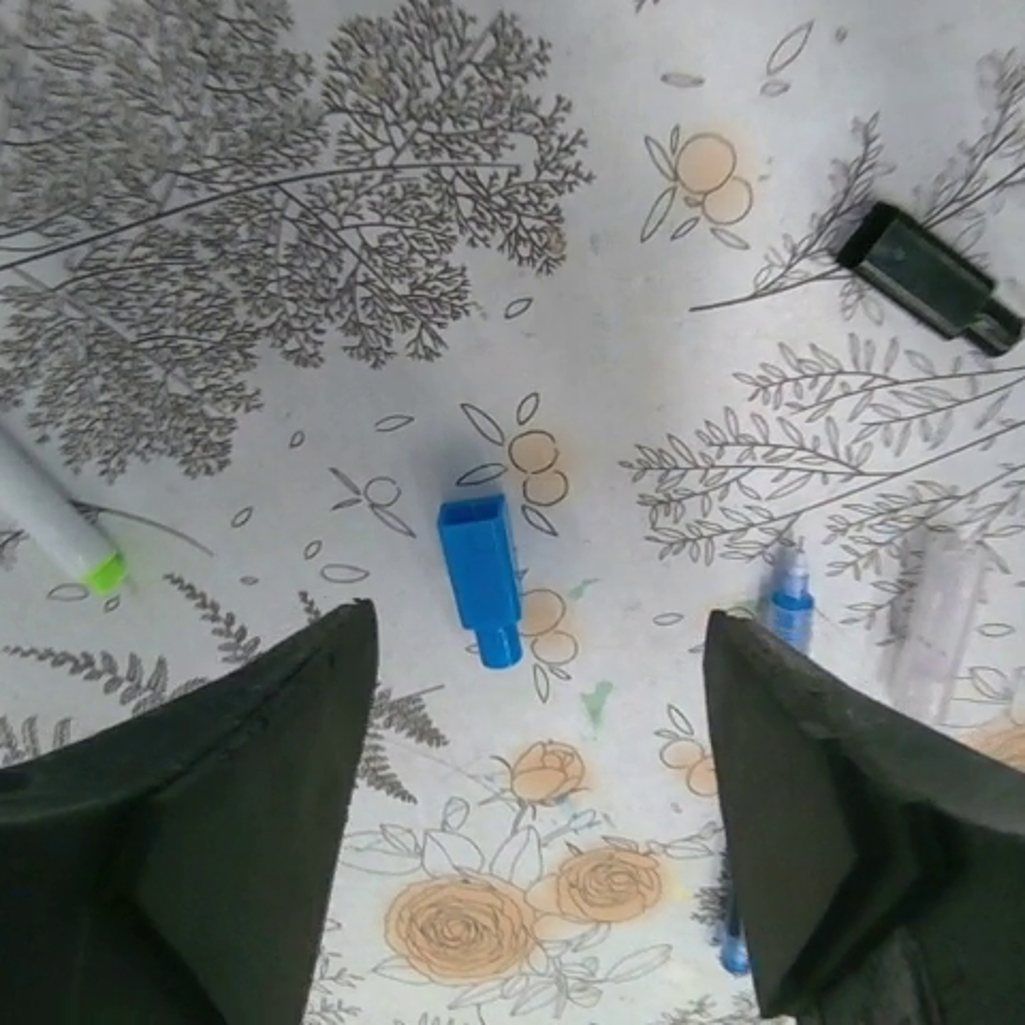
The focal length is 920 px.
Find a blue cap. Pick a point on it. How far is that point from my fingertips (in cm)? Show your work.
Where the fingertips would meet: at (531, 638), depth ≈ 14.9 cm
Blue cap: at (475, 517), depth ≈ 17.8 cm
Forward = object depth - fingertip depth = 17.8 - 14.9 = 2.9 cm
Right of the fingertips ≈ -1.1 cm
Down from the fingertips ≈ -2.0 cm
Straight-line distance = sqrt(forward^2 + right^2 + down^2) = sqrt(2.9^2 + (-1.1)^2 + (-2.0)^2) = 3.7 cm
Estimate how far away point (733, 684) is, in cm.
11.9
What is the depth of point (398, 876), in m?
0.231
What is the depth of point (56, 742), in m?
0.212
